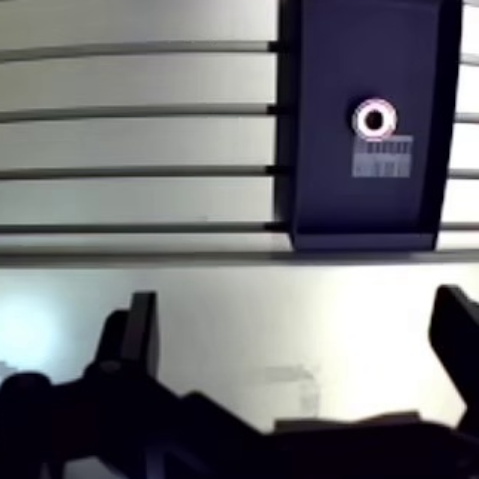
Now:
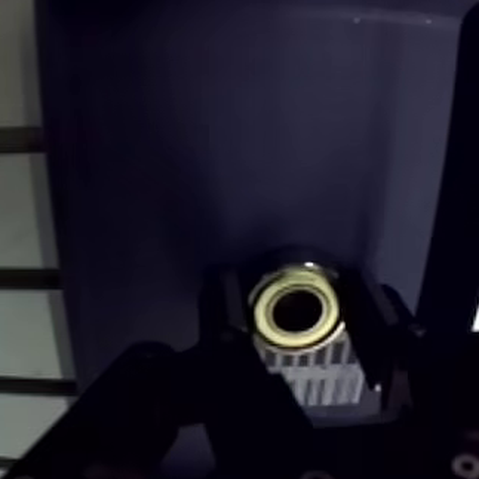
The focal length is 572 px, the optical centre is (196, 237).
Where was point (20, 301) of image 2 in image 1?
[261, 121]
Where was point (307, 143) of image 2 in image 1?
[384, 52]
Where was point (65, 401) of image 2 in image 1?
[273, 178]
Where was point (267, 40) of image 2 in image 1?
[370, 14]
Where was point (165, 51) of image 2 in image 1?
[334, 16]
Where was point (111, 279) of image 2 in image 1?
[308, 106]
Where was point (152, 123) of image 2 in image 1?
[328, 42]
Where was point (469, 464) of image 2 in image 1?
on the gripper
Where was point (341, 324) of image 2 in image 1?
[400, 125]
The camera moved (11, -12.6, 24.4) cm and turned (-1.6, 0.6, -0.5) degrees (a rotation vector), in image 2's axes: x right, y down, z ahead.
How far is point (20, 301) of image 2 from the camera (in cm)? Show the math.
In image 1: (261, 121)
Lens distortion: too large to triangulate
Depth ≈ 19.6 cm
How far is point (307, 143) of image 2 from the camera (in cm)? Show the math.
In image 1: (384, 52)
Lens distortion: too large to triangulate
Depth ≈ 16.4 cm
